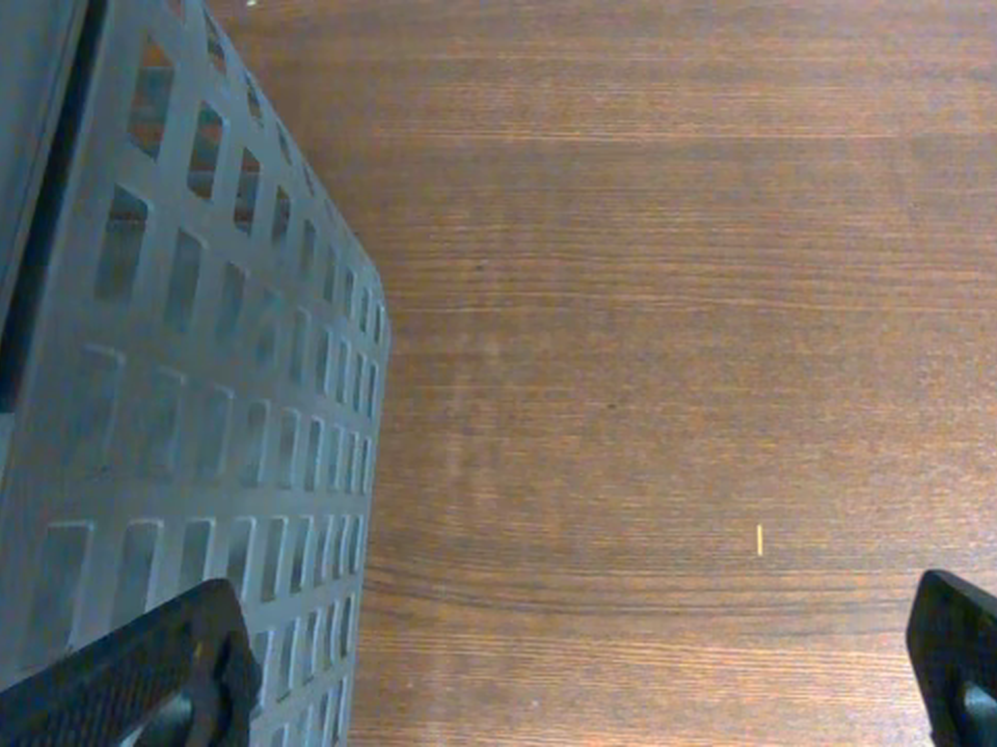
Prompt: Is the grey plastic lattice basket @ <190, 463> on the left or right of the gripper as seen in the photo? Answer in a sentence.
Response: In the photo, the grey plastic lattice basket @ <190, 463> is found to the left of the gripper.

Prompt: How far forward is the grey plastic lattice basket @ <190, 463>, measured from the fingertips along where the gripper points? Answer in a sentence.
Response: Moving straight along its axis, the tool tip reaches the level of the grey plastic lattice basket @ <190, 463> after 0.075 m.

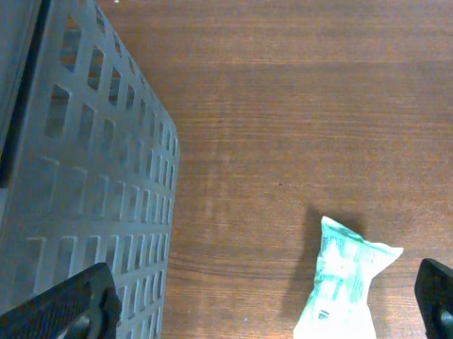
Prompt: Is the grey plastic lattice basket @ <92, 184> on the left or right of the gripper as seen in the photo? Answer in a sentence.
Response: In the photo, the grey plastic lattice basket @ <92, 184> is found to the left of the gripper.

Prompt: How far forward is the grey plastic lattice basket @ <92, 184>, measured from the fingertips along where the gripper points? Answer in a sentence.
Response: Moving straight along its axis, the tool tip reaches the level of the grey plastic lattice basket @ <92, 184> after 0.085 m.

